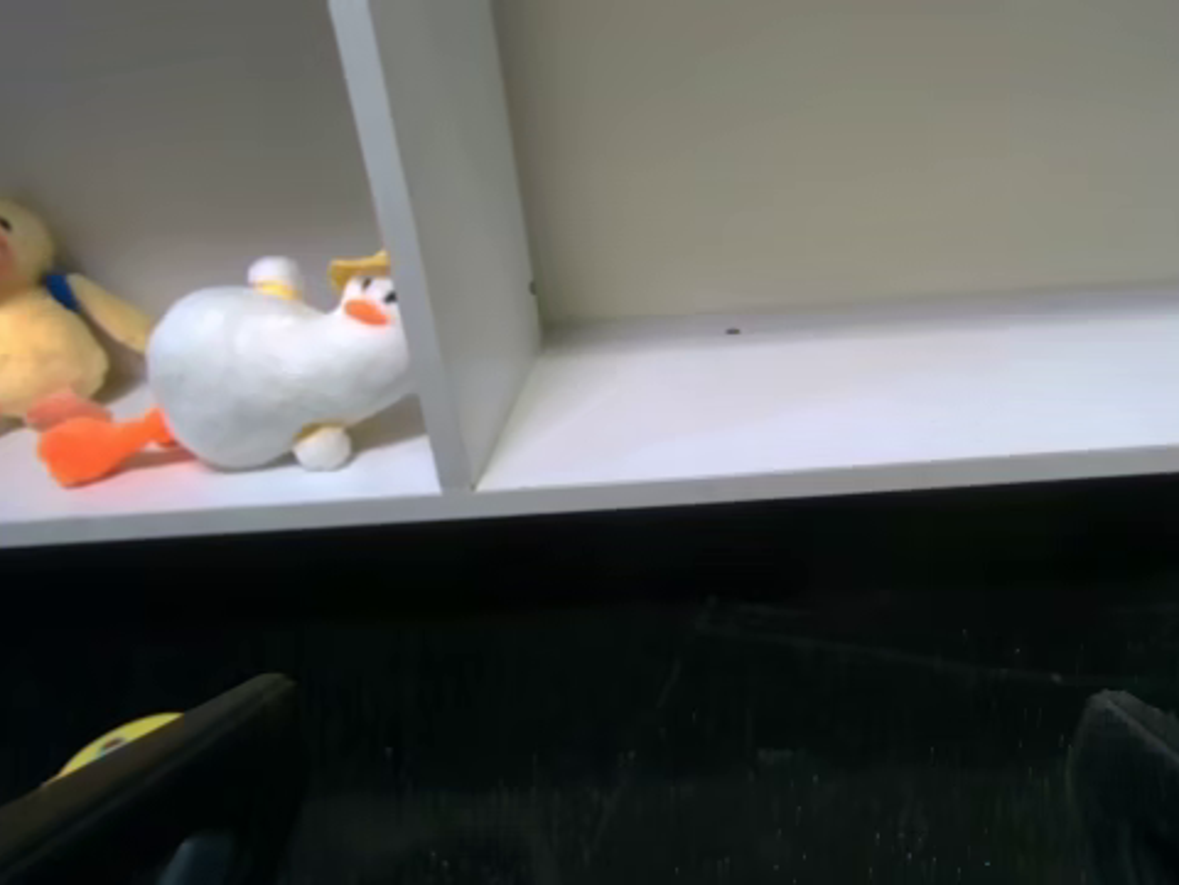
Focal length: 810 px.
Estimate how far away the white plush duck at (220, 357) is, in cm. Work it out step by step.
Physical size ≈ 7.3 cm
Endpoints: (216, 289), (228, 468)
Size in pixels = √((228 − 216)² + (468 − 289)²) = 179 px
Distance from the camera = focal length × physical size / size in pixels = 810 × 7.3 / 179 = 33.0 cm
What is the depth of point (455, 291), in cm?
31.1
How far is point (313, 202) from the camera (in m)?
0.423
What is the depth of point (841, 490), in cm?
32.3
